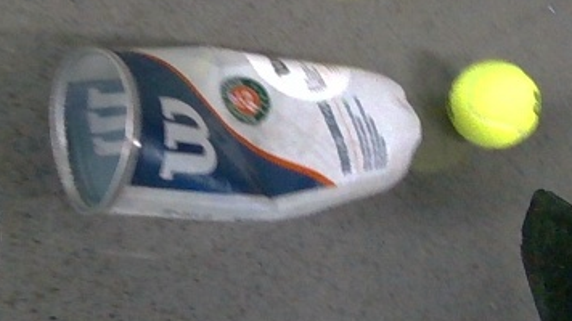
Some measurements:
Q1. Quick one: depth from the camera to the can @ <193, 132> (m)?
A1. around 0.279 m

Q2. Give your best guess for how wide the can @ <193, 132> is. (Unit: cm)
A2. around 8.8 cm

